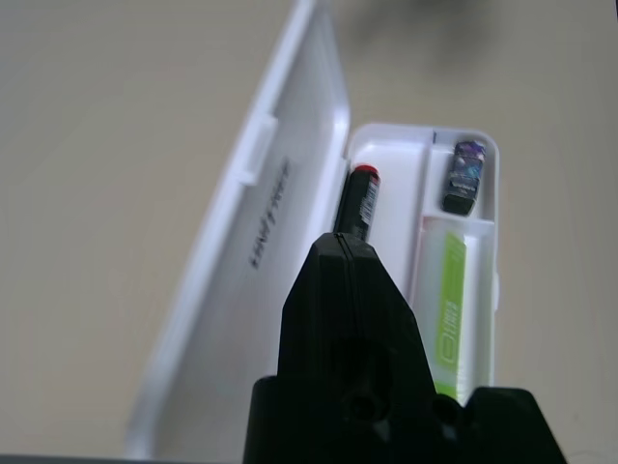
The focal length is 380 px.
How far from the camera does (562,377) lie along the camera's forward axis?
16.6 centimetres

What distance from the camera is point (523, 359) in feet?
0.565

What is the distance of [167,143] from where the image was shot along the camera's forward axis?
281 mm

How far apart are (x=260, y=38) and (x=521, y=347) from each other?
302mm

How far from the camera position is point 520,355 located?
173mm

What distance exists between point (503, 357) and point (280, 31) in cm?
29.9

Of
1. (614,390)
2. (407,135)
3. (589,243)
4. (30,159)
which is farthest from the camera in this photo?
(30,159)

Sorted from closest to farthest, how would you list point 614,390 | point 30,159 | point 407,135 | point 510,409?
point 510,409, point 614,390, point 407,135, point 30,159

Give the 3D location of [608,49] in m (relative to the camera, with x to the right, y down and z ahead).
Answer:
(0.197, -0.120, 0.248)

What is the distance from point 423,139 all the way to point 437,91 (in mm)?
51

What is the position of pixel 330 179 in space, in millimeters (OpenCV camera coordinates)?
(14, -32, 225)

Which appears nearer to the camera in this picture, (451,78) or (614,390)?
(614,390)

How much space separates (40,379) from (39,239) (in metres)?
0.098

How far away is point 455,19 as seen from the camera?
292 millimetres

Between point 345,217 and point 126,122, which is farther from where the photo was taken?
point 126,122

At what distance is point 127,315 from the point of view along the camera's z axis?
21.8cm

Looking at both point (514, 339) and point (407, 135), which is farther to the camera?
point (407, 135)

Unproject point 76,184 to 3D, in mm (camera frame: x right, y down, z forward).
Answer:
(-169, -36, 277)

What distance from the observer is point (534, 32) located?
0.268 metres

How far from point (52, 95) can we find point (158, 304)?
0.249m

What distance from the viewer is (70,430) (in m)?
0.192

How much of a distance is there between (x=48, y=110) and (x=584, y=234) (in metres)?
0.405

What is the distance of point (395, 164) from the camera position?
0.234 metres
